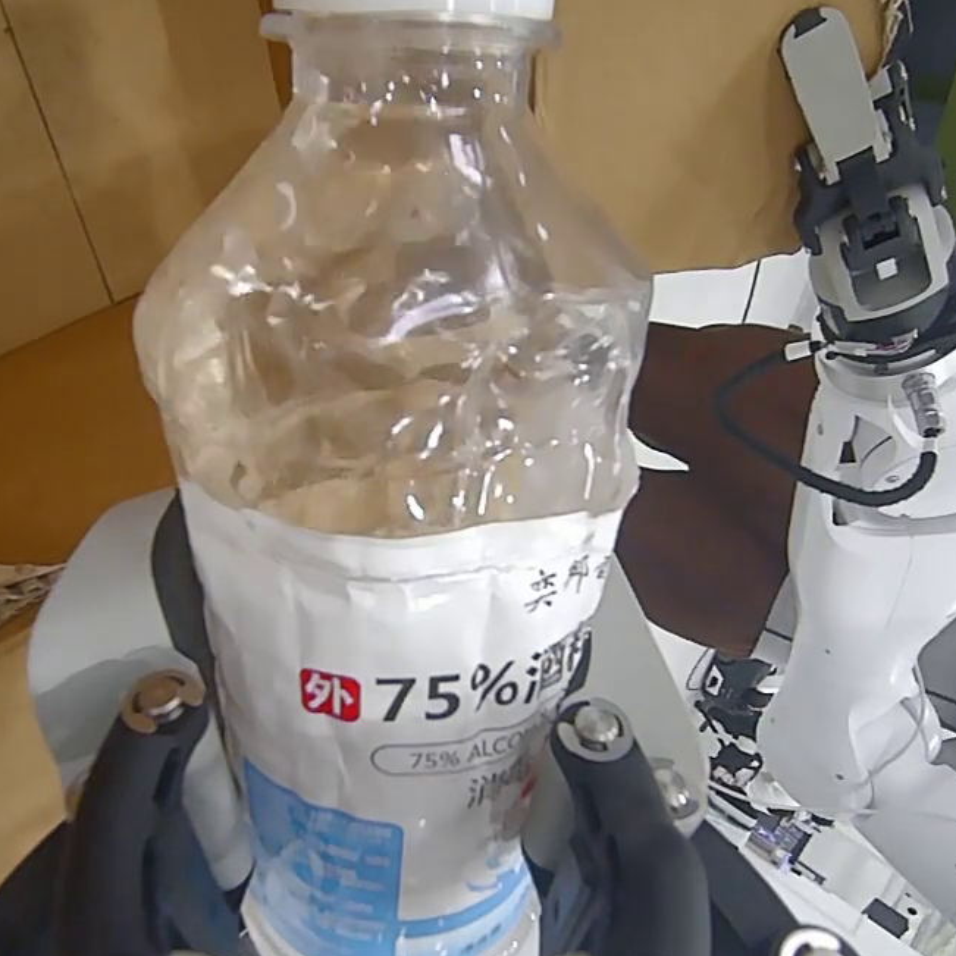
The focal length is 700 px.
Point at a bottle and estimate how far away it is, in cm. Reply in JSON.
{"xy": [391, 348], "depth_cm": 7.5}
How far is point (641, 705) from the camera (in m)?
0.102
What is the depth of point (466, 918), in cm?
11.7
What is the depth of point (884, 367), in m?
0.319
